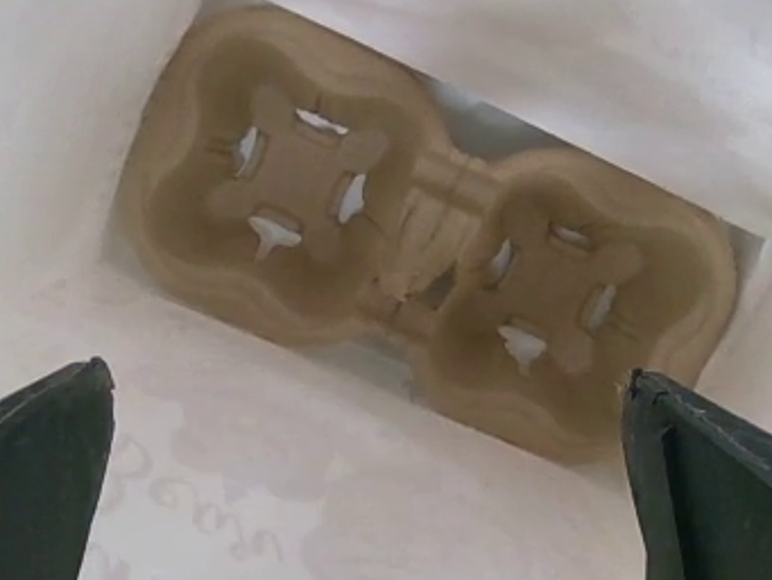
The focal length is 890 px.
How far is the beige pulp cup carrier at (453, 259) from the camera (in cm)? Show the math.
Real size ≈ 21.5 cm
Opposite edges: (146, 113), (695, 375)
Size in pixels = √((695 − 146)² + (375 − 113)²) = 608 px
Distance from the camera = focal length × real size ÷ size in pixels = 890 × 21.5 ÷ 608 = 31.5 cm
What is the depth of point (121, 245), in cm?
30.7
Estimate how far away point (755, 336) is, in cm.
29.1
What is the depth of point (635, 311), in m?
0.34
